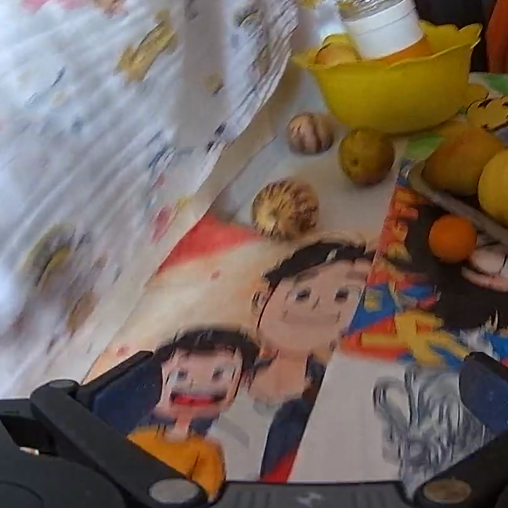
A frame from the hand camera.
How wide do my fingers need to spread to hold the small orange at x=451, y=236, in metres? 0.033 metres or so.
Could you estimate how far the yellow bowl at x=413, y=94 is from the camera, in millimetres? I'd estimate 451 millimetres.
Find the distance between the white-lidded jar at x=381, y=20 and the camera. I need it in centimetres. 43.8 centimetres, roughly.
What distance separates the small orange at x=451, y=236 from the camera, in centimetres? It's roughly 30.4 centimetres from the lens.
